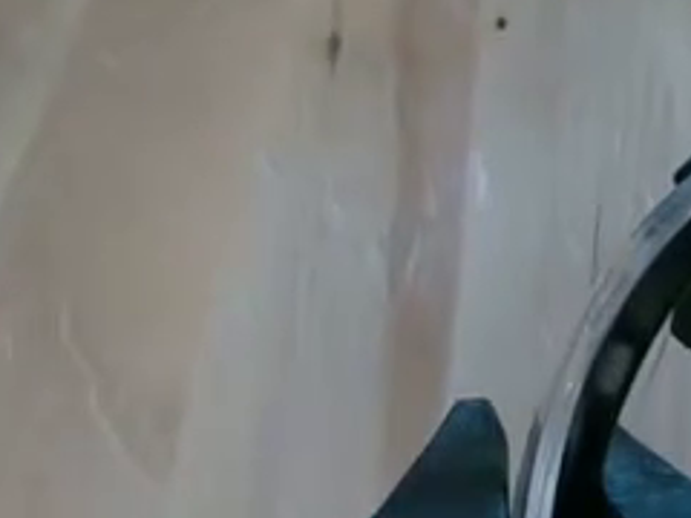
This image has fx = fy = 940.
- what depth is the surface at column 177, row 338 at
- Approximately 16.6 cm.
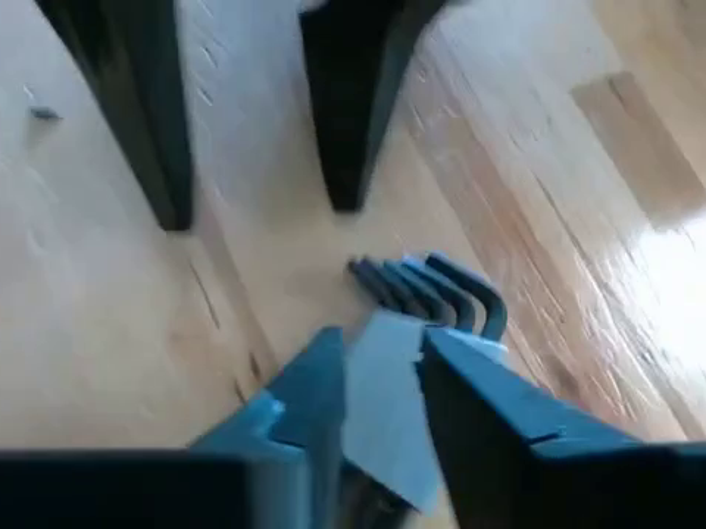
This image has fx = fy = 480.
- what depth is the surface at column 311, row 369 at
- Approximately 8.1 cm.
